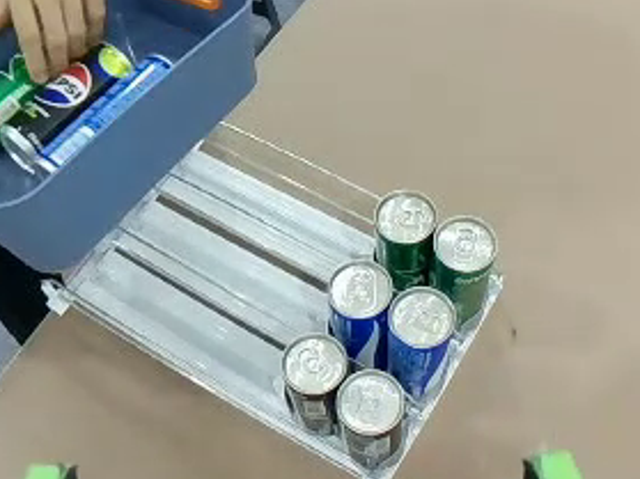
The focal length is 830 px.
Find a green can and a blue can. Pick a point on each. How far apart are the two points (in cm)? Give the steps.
Green can: at (466, 246), depth ≈ 65.2 cm
Blue can: at (420, 319), depth ≈ 62.2 cm
Gap in the image plane ≈ 6.9 cm
Depth gap = 65.2 - 62.2 = 3.0 cm
Distance = √(gap in the image plane² + depth gap²) = √(6.9² + 3.0²) = 7.5 cm
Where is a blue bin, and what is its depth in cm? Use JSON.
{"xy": [175, 5], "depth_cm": 71.7}
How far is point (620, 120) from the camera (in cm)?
87.8
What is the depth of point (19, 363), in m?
0.781
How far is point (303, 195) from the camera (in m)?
0.854
